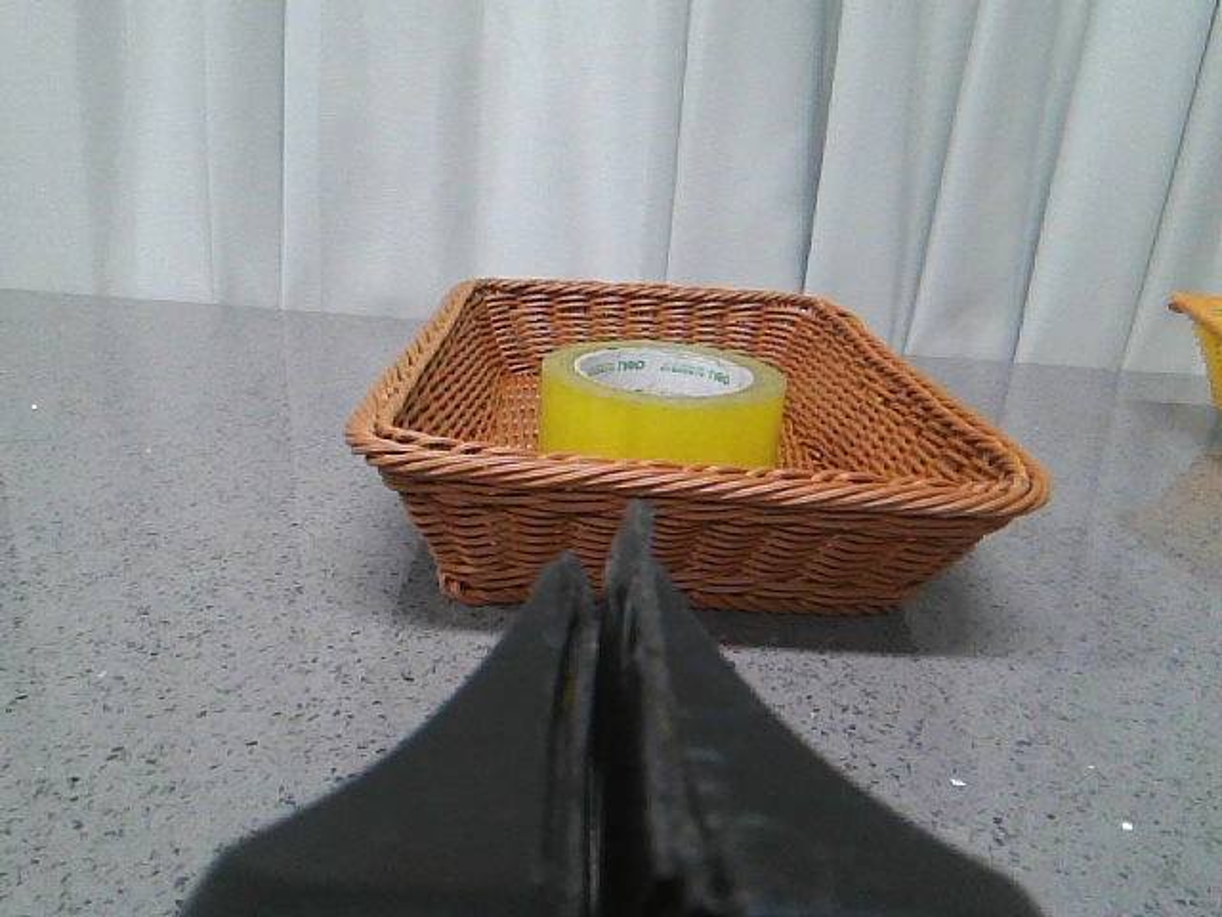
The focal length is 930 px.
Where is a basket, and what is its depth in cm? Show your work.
Position in the image: (726, 526)
Opposite edges: (346, 437), (1031, 457)
Span in the image = sqrt((1031 - 346)**2 + (457 - 437)**2) = 685 px
Actual span ~ 24.1 cm
Distance = focal length * actual span / span in the image = 930 * 24.1 / 685 = 32.7 cm
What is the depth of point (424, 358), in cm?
41.6
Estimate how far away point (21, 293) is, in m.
0.779
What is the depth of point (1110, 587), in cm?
39.5
